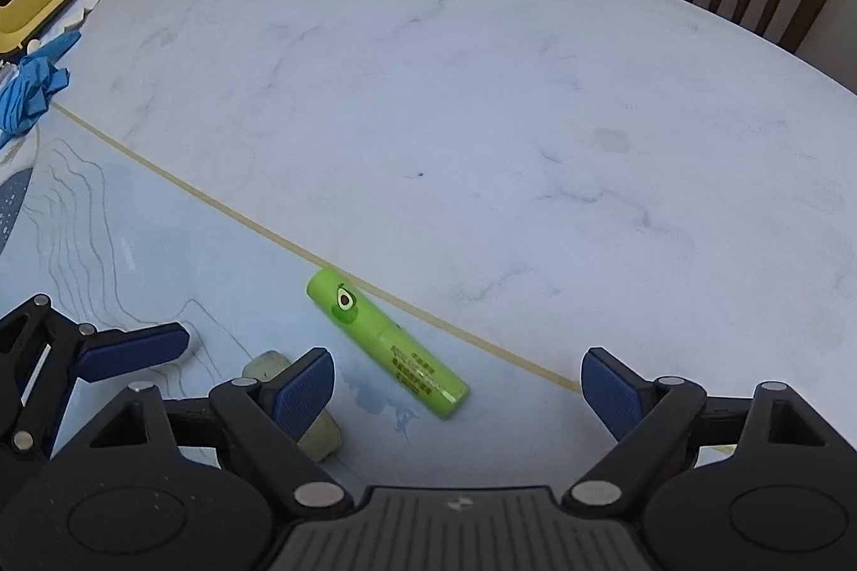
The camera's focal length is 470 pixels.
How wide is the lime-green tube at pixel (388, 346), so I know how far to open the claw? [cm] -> Something like 1.7 cm.
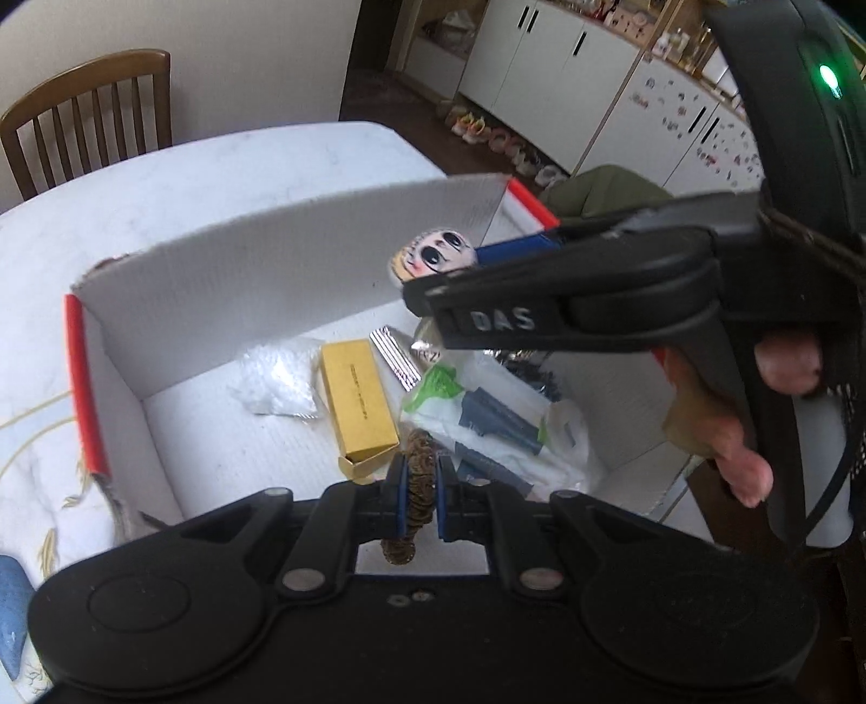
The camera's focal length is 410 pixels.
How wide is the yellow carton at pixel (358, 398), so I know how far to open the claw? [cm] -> Something like 3.2 cm.
